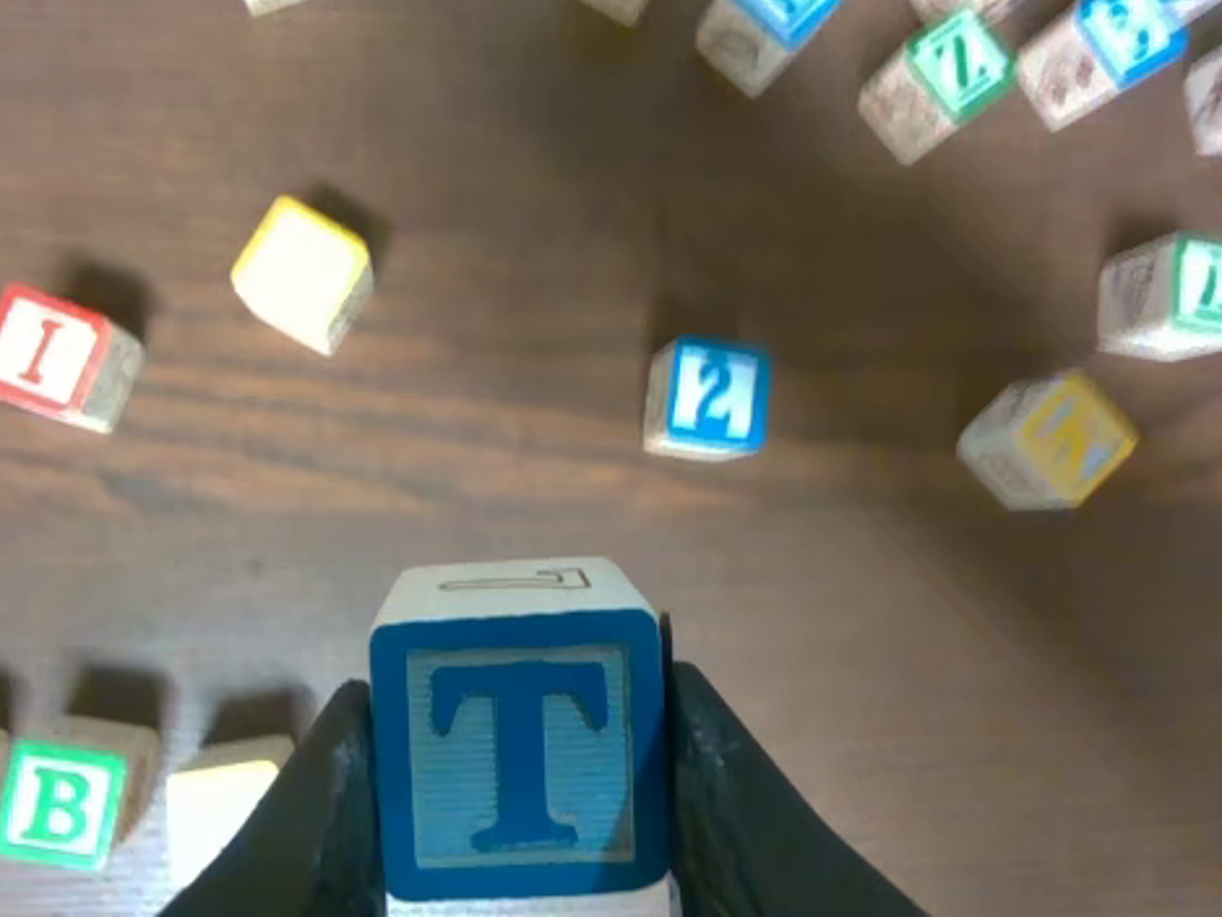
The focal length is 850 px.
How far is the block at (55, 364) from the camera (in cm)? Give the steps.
Actual size ≈ 3.2 cm
Opposite edges: (36, 412), (79, 306)
Size in the image = √((79 - 36)² + (412 - 306)²) = 114 px
Depth = focal length × actual size / size in the image = 850 × 3.2 / 114 = 23.9 cm
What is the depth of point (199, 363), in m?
0.268
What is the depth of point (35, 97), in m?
0.272
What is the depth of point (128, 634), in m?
0.258
